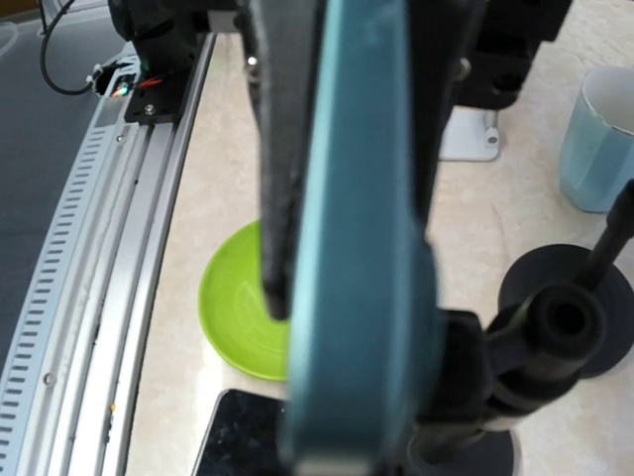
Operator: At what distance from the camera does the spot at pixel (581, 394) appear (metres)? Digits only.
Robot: 0.335
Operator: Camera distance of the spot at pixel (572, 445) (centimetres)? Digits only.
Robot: 31.6
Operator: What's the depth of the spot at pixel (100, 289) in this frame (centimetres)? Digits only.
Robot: 43.4
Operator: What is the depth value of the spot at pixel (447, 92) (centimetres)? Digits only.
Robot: 6.6
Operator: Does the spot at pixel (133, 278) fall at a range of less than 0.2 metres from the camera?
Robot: no
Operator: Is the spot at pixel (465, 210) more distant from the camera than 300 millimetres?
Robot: yes
